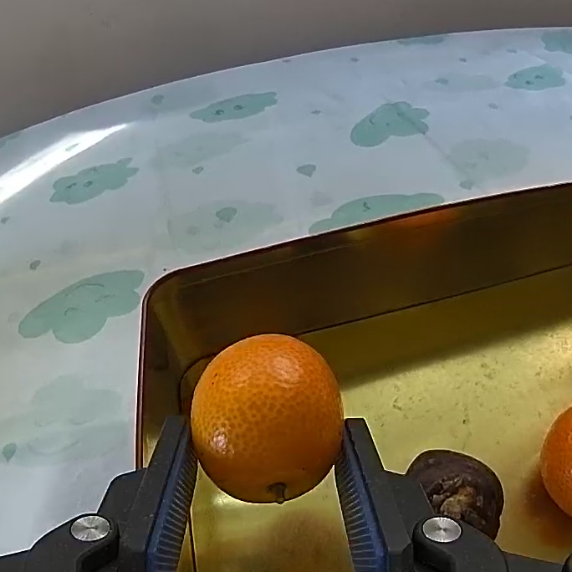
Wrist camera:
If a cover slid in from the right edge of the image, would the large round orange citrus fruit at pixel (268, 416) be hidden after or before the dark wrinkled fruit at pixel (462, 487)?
after
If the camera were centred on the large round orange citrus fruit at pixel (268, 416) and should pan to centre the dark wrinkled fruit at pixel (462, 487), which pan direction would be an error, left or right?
left
